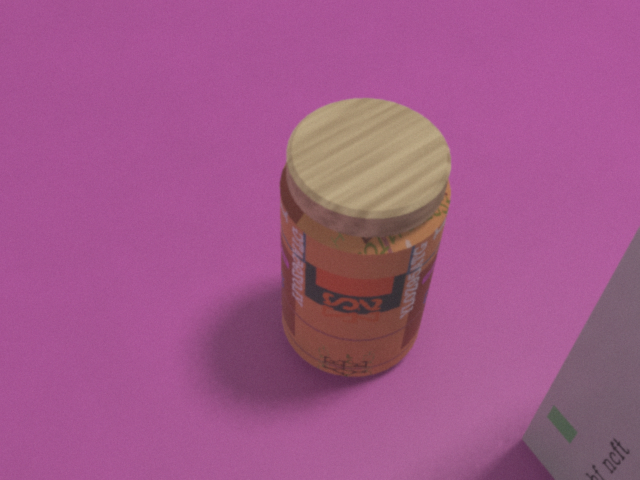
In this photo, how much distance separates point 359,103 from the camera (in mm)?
320

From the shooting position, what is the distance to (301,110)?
0.493 metres

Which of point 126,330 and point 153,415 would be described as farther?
point 126,330

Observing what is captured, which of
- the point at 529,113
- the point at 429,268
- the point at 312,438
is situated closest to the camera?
the point at 429,268

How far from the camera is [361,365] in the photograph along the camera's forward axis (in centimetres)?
36.6

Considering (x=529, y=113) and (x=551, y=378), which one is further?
(x=529, y=113)

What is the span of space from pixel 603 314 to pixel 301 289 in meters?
0.123

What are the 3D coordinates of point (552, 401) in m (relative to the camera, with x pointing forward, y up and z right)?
(0.327, -0.066, 0.096)

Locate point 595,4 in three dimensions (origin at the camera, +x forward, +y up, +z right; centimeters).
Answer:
(56.9, 16.9, 19.7)

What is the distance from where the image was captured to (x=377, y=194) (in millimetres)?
290

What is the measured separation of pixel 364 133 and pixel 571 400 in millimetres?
133

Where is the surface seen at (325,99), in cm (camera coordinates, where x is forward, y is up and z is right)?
(50.0, 8.8, 0.3)

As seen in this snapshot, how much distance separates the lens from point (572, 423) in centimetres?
32.0

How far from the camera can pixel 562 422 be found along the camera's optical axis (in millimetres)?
327

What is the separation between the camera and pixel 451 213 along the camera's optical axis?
0.446m

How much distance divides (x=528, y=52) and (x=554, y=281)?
7.40 inches

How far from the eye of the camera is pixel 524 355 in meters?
0.391

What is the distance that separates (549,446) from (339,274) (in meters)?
0.124

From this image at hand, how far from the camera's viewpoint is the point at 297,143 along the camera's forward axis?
1.000 ft

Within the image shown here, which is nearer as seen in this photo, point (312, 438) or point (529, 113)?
point (312, 438)

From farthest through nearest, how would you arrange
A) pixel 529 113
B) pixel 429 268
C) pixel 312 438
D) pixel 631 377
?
pixel 529 113 → pixel 312 438 → pixel 429 268 → pixel 631 377

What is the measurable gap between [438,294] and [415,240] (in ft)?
0.382
